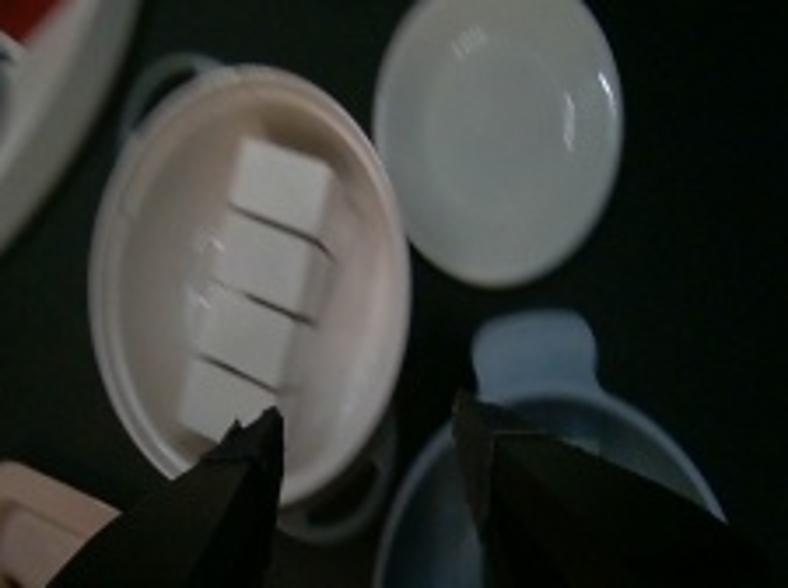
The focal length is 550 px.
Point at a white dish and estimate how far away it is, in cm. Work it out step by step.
Pixel: (499, 110)
Edges: (376, 124), (621, 124)
Apparent size = 621 - 376 = 245 px
Physical size ~ 10.7 cm
Depth = focal length * physical size / apparent size = 550 * 10.7 / 245 = 24.0 cm
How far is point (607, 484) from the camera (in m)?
0.096
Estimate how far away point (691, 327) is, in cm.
23.3
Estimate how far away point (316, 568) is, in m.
0.255
